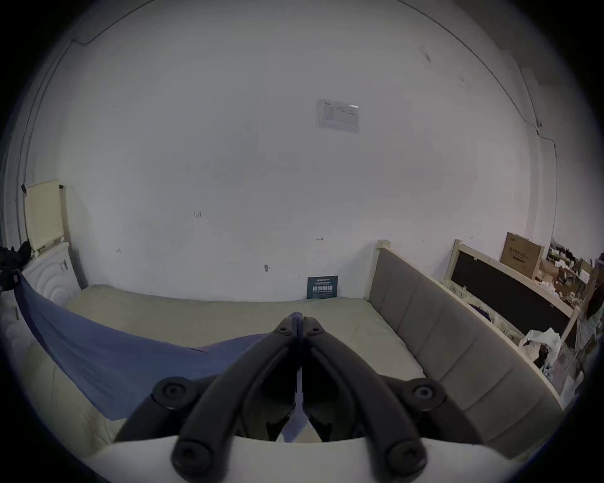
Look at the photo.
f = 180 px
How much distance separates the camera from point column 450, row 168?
87.5 cm
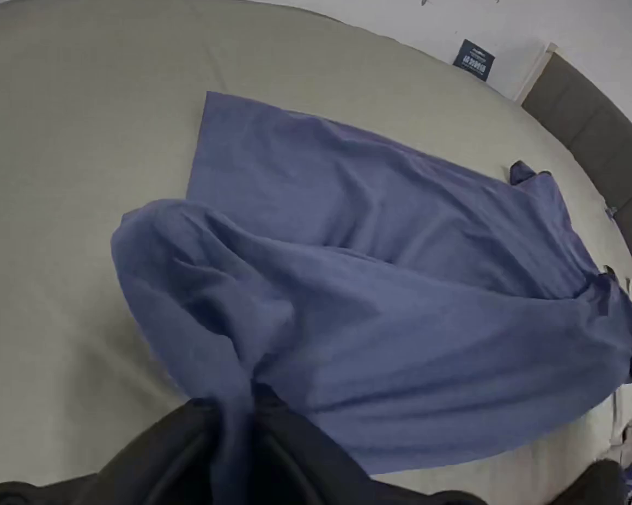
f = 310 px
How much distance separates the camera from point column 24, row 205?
15.7 cm
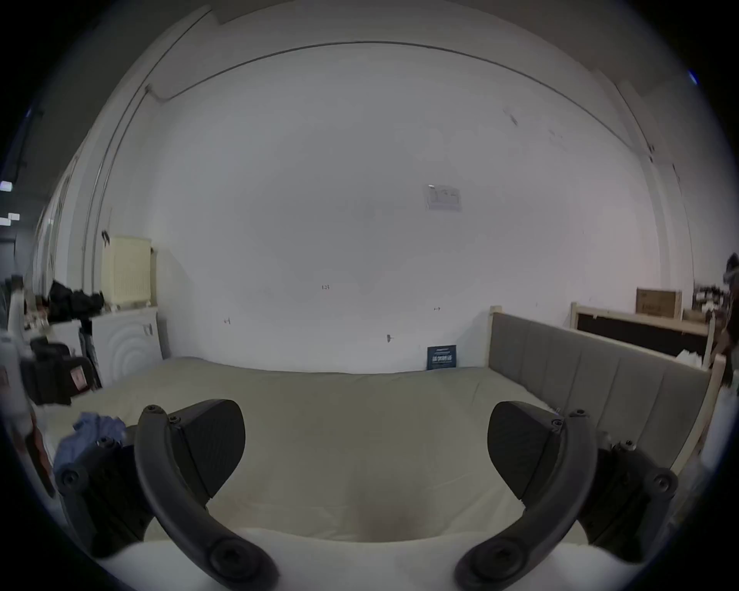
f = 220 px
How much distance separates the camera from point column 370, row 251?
114.6 cm
